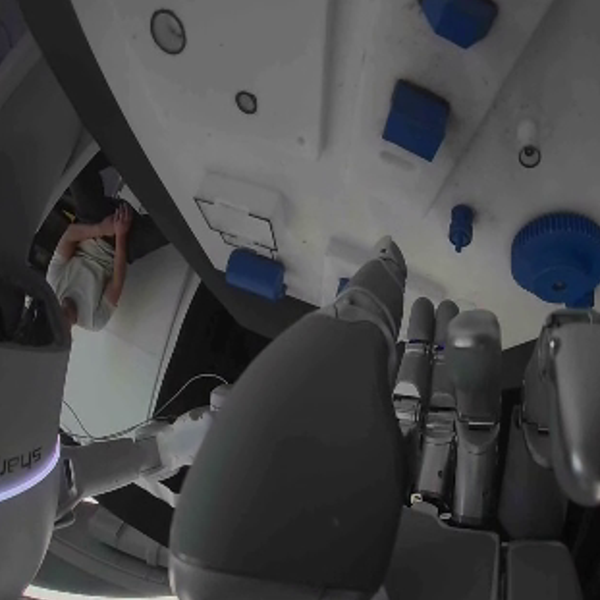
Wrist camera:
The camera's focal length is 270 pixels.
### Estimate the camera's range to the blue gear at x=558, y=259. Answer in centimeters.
Approximately 9.0 centimeters.

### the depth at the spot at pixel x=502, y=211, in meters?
Approximately 0.111 meters.

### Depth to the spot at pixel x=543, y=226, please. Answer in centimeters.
Approximately 9.4 centimeters.

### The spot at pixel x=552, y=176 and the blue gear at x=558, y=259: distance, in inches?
Approximately 1.4 inches.

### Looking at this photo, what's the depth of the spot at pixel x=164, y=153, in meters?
Approximately 0.197 meters.

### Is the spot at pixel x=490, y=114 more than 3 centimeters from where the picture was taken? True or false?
True.

